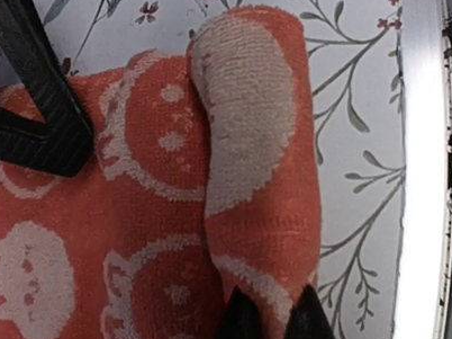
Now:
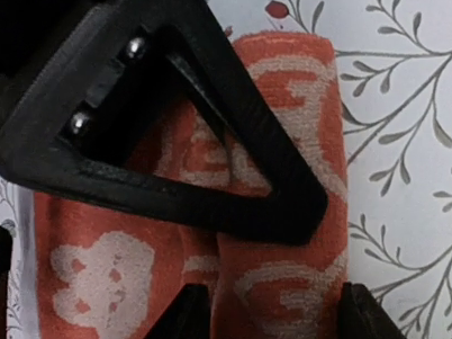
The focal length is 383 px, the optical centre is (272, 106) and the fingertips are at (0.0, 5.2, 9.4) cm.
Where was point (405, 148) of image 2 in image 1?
[319, 129]
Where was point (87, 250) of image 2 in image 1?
[0, 242]
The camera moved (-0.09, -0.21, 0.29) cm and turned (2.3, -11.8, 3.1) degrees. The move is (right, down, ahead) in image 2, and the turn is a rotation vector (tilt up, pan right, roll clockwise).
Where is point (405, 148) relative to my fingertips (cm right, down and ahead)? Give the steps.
Same point in image 1: (319, 129)
Lens distortion: small
Corrected for the turn = (319, 129) rotated by (-2.3, 11.8, -3.1) degrees = (404, 141)
Shift in y = 141 - 148 = -7 px, too small to triangulate
Depth: about 11.7 cm
Right of the camera = (x - centre x) * depth / focal length = (405 - 272) * 11.7 / 383 = 4.1 cm
Down from the camera = (y - centre y) * depth / focal length = (148 - 106) * 11.7 / 383 = 1.3 cm
Offset = (right, down, depth) - fingertips = (4.1, 1.3, 11.7) - (0.0, 5.2, 9.4) = (4.1, -3.9, 2.3) cm
Between the fingers? no
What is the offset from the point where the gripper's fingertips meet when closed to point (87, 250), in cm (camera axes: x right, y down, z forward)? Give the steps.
Same point in image 1: (0, 242)
Lens distortion: too large to triangulate
Depth: about 14.2 cm
Right of the camera: about -7.9 cm
Down from the camera: about 6.1 cm
Offset = (right, down, depth) - fingertips = (-7.9, 6.1, 14.2) - (0.0, 5.2, 9.4) = (-7.9, 0.9, 4.8) cm
Between the fingers? no
